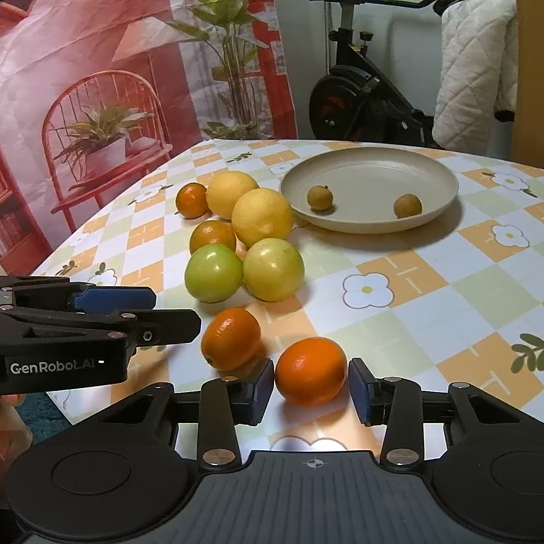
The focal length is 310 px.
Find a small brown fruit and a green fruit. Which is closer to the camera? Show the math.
Small brown fruit: pixel (319, 197), depth ≈ 30.7 cm
Green fruit: pixel (212, 276), depth ≈ 22.4 cm
Depths: 22.4 < 30.7
Closer to the camera: green fruit
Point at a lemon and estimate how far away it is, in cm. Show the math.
Location: (261, 214)
Opposite edges: (231, 223), (291, 208)
Apparent size = sqrt((291 - 231)^2 + (223 - 208)^2) = 62 px
True size ≈ 5.4 cm
Depth = focal length * true size / apparent size = 310 * 5.4 / 62 = 27.0 cm
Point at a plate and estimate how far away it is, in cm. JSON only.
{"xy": [366, 180], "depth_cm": 35.6}
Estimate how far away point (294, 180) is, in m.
0.355
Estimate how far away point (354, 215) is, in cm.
30.8
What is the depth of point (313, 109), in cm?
133.9
